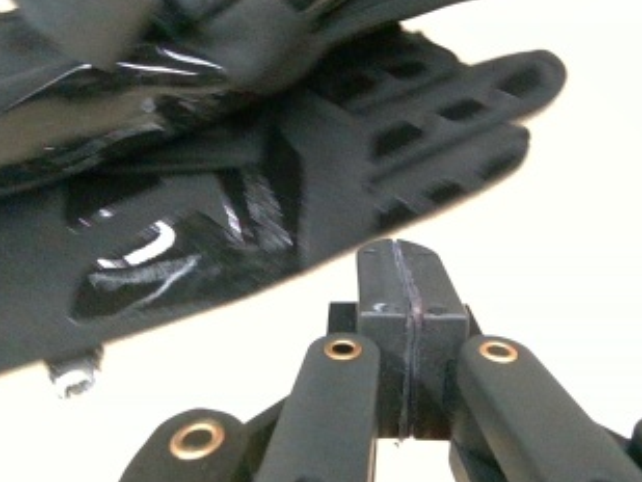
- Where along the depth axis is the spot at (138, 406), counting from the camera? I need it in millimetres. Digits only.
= 129
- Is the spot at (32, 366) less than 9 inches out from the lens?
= Yes.
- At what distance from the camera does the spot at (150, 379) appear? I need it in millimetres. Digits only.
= 131
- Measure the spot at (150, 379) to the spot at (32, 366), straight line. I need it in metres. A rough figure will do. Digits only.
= 0.04
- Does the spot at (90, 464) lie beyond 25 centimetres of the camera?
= No.
